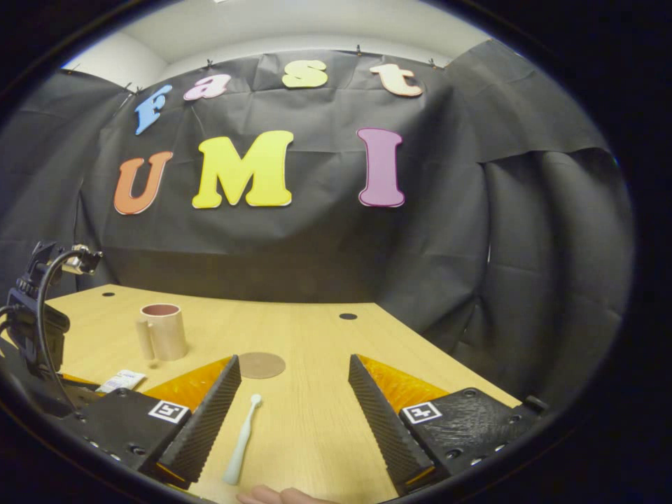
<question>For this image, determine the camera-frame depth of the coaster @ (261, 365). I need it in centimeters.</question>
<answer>30.8</answer>
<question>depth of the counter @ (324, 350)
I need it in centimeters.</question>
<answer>38.8</answer>
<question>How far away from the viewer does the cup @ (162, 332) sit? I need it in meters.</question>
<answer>0.241</answer>
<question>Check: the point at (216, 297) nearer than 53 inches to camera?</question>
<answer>Yes.</answer>
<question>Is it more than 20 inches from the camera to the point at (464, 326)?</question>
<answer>Yes.</answer>
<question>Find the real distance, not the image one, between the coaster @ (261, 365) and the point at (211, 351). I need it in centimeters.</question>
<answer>10.4</answer>
